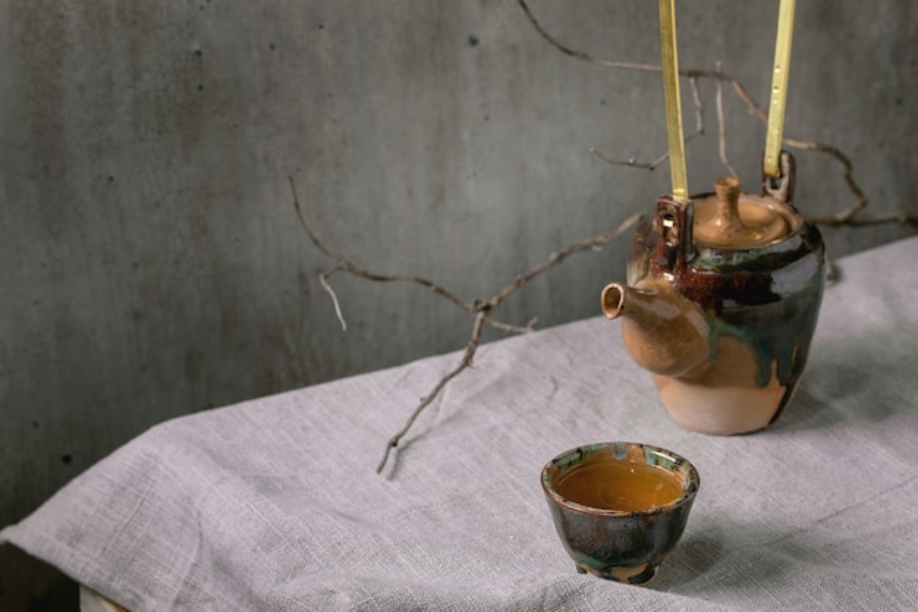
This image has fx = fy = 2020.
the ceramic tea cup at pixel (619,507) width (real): 75 mm.
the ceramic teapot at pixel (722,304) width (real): 166 mm.
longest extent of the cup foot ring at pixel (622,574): 42 mm.
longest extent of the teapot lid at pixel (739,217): 58 mm.
